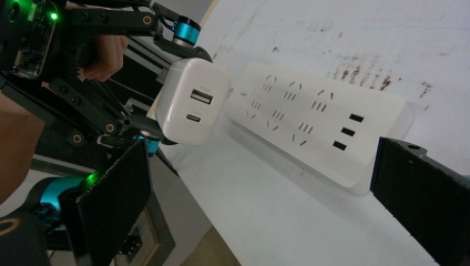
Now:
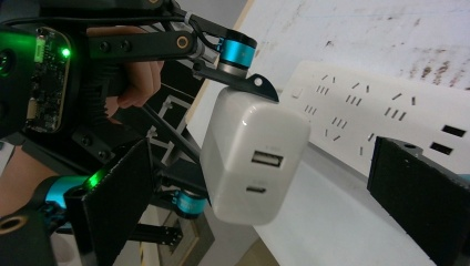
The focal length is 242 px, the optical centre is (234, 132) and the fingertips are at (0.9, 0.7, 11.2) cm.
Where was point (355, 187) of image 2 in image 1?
[291, 171]
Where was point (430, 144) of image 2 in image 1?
[341, 129]
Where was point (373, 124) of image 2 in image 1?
[302, 115]
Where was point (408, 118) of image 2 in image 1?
[327, 109]
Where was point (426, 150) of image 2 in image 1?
[339, 133]
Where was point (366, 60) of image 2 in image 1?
[303, 64]
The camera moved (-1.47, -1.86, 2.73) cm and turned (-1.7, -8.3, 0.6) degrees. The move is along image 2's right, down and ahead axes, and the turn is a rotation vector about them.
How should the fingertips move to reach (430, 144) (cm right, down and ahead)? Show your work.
In image 1: (341, 129)
Lens distortion: small
Corrected for the turn = (341, 129) rotated by (1.7, 8.3, -0.6) degrees = (386, 120)
Parallax in x = 386 - 430 = -44 px
Pixels from centre = 386 - 234 = 152 px
Depth = (focal length * move right - pixels from centre * move ahead) / parallax = (242 * (-1.47) - 152 * 2.73) / (-44) = (-355.74 - 414.96) / (-44) = -770.7 / (-44) = 17.5 cm
Right of the camera = (x - centre x) * depth / focal length = (430 - 234) * 17.5 / 242 = 14.2 cm
Down from the camera = (y - centre y) * depth / focal length = (144 - 132) * 17.5 / 242 = 0.9 cm
Offset = (right, down, depth) - fingertips = (14.2, 0.9, 17.5) - (0.9, 0.7, 11.2) = (13.3, 0.2, 6.3) cm
Would closing now pinch that exact spot? no
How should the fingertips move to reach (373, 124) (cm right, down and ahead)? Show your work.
In image 1: (302, 115)
Lens distortion: small
Corrected for the turn = (302, 115) rotated by (1.7, 8.3, -0.6) degrees = (342, 106)
Parallax in x = 342 - 373 = -31 px
Pixels from centre = 342 - 234 = 108 px
Depth = (focal length * move right - pixels from centre * move ahead) / parallax = (242 * (-1.47) - 108 * 2.73) / (-31) = (-355.74 - 294.84) / (-31) = -650.58 / (-31) = 21.0 cm
Right of the camera = (x - centre x) * depth / focal length = (373 - 234) * 21.0 / 242 = 12.1 cm
Down from the camera = (y - centre y) * depth / focal length = (124 - 132) * 21.0 / 242 = -0.7 cm
Offset = (right, down, depth) - fingertips = (12.1, -0.7, 21.0) - (0.9, 0.7, 11.2) = (11.2, -1.4, 9.8) cm
Would closing now pinch that exact spot? no
